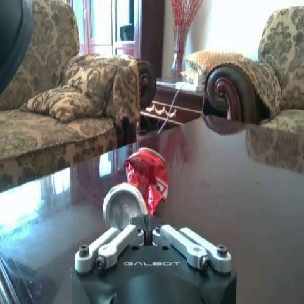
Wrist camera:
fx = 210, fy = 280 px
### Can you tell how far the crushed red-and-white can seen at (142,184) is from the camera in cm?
25.9 cm

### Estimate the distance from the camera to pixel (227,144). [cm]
59.9 cm

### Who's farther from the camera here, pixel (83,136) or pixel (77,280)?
pixel (83,136)

